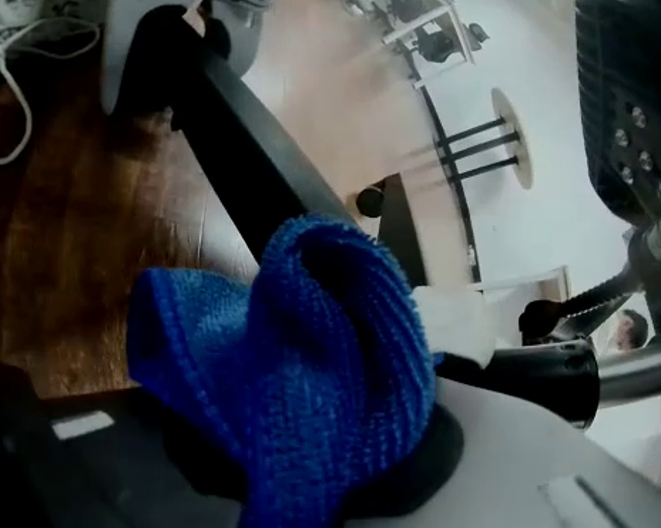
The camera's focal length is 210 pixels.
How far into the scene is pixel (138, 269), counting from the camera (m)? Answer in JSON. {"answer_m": 0.136}
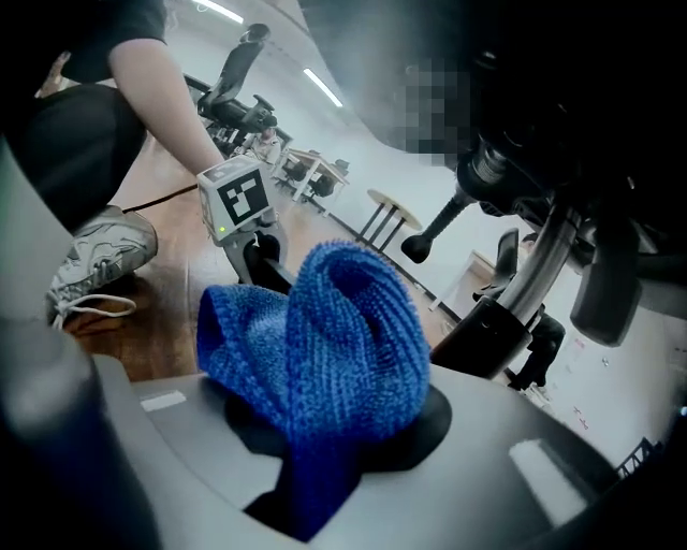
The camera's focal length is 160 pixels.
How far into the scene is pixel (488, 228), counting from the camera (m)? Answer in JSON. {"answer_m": 1.889}
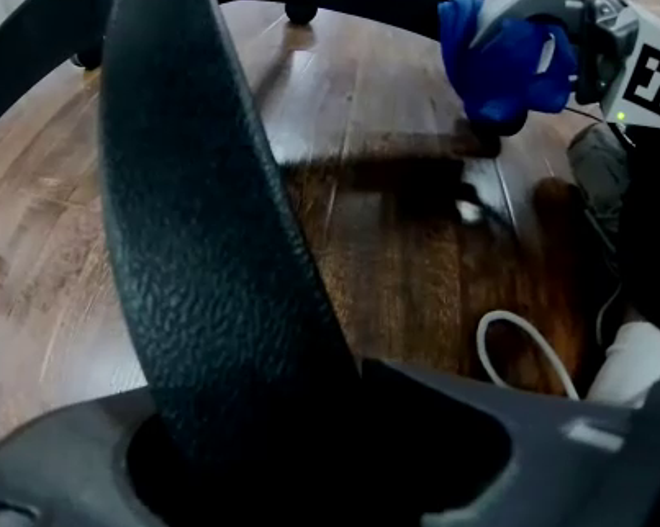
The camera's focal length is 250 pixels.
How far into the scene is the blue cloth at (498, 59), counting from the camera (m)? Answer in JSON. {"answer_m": 0.120}
